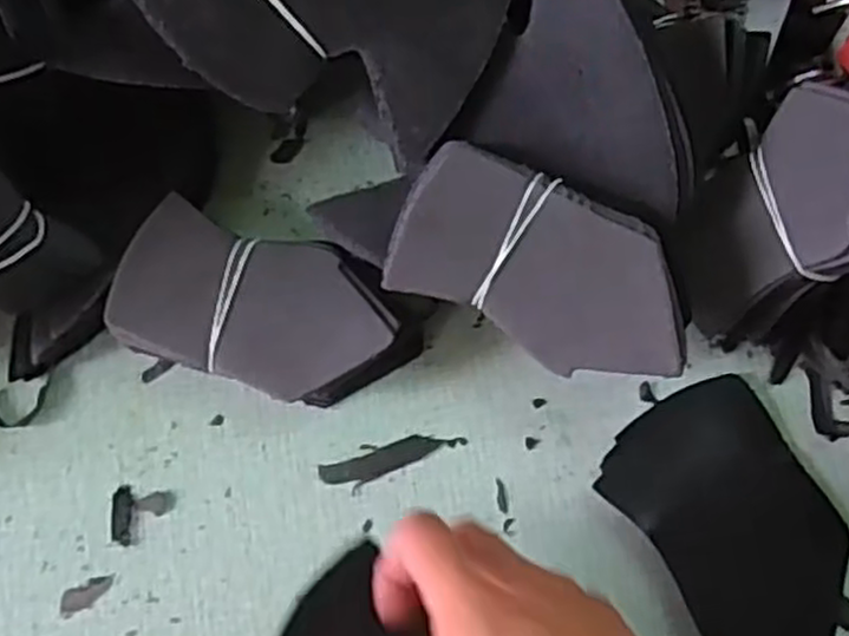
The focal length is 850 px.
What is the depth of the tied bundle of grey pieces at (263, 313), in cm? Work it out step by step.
Endpoints: (123, 253), (417, 355)
Physical span: about 16.6 cm
Apparent span = sqrt((417 - 123)^2 + (355 - 253)^2) = 311 px
Depth = focal length * physical span / apparent span = 850 * 16.6 / 311 = 45.4 cm
